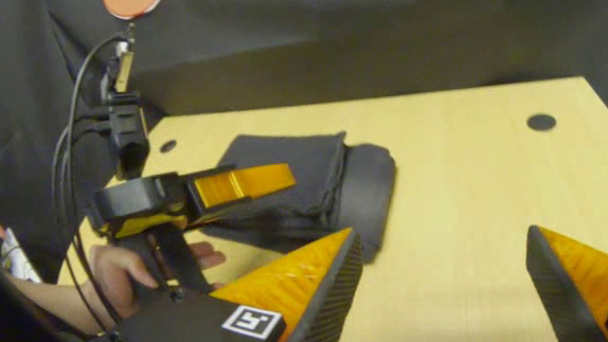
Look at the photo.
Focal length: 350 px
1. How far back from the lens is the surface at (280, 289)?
About 11.9 cm.
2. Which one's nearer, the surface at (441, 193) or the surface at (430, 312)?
The surface at (430, 312).
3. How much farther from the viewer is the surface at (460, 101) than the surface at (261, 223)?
About 9.2 cm.
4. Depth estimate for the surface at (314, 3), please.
About 57.6 cm.
